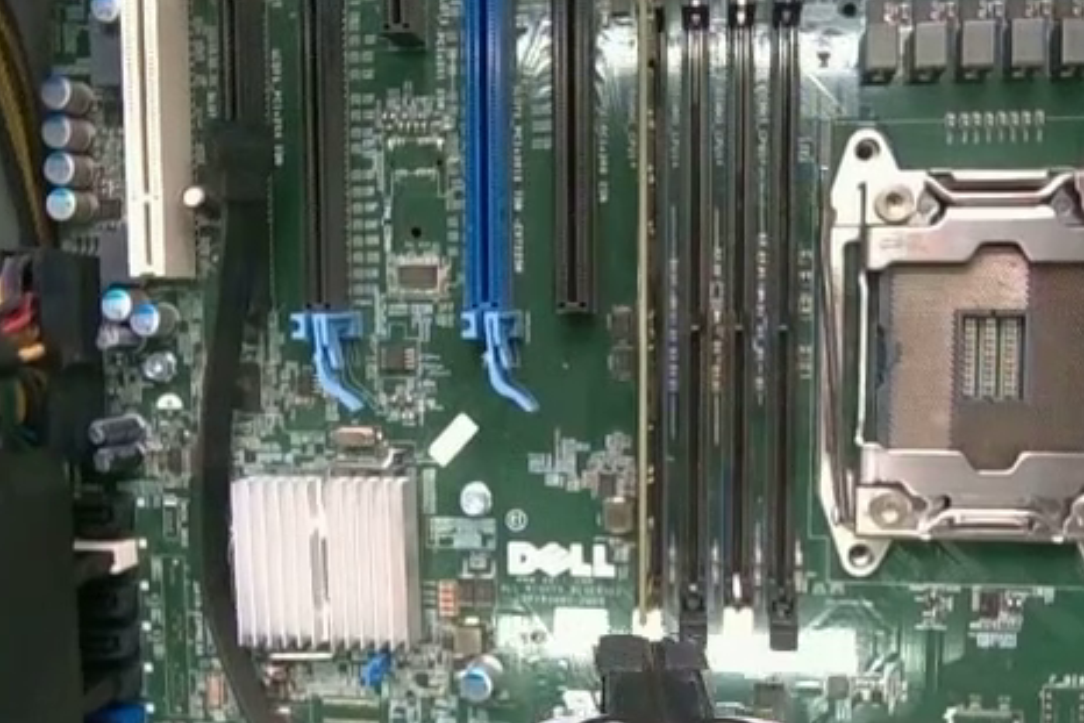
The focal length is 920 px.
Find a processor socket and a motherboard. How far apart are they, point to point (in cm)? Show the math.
Processor socket: at (994, 298), depth ≈ 20.6 cm
Motherboard: at (747, 177), depth ≈ 21.1 cm
Gap in the image plane ≈ 6.2 cm
Depth gap = 21.1 - 20.6 = 0.5 cm
Distance = sqrt(gap in the image plane^2 + depth gap^2) = sqrt(6.2^2 + 0.5^2) = 6.2 cm
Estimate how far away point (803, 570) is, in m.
0.218
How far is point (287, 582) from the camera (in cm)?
22.5
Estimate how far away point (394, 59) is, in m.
0.221
